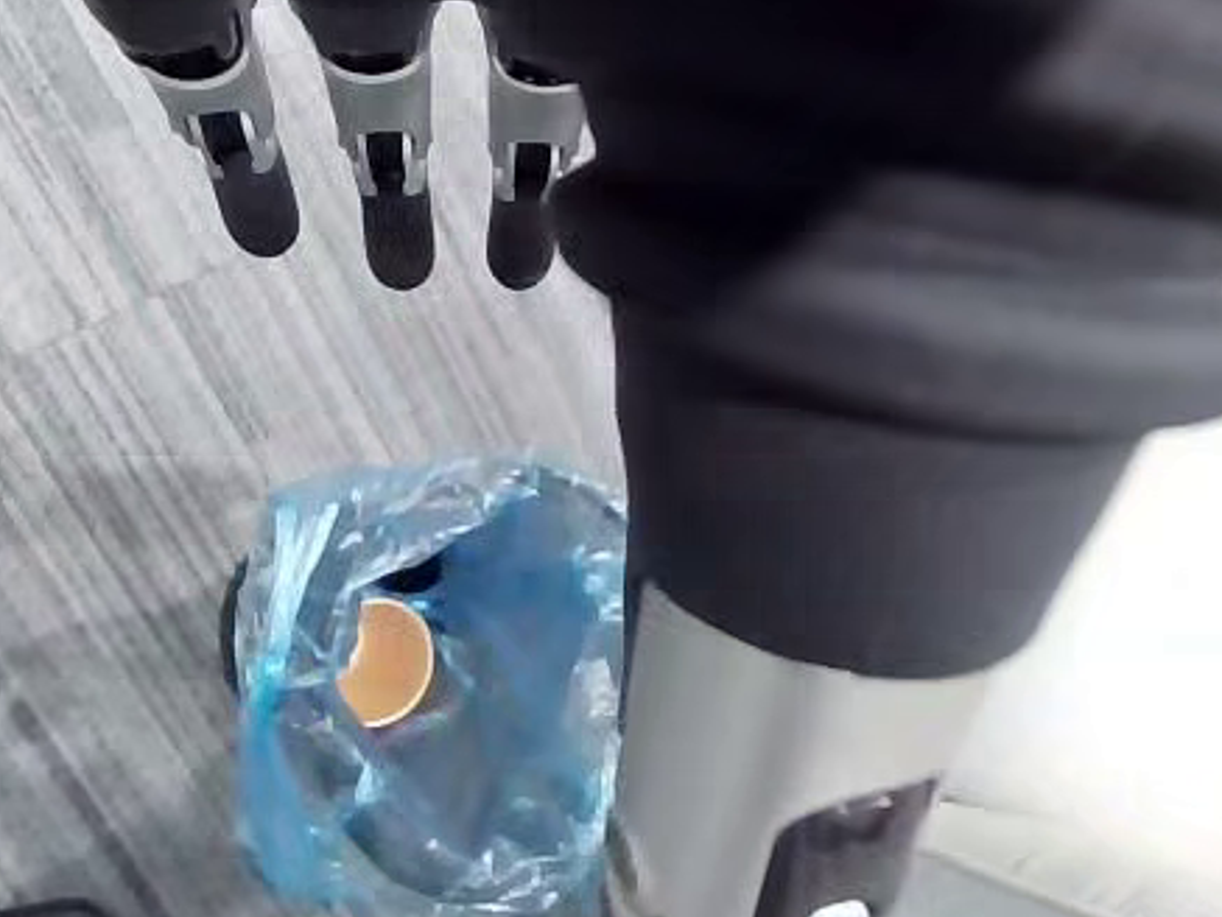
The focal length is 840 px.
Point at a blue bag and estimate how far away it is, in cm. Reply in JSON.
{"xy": [510, 703], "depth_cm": 52.0}
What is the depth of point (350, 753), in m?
0.372
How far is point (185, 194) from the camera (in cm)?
59.8
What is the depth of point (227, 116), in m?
0.141
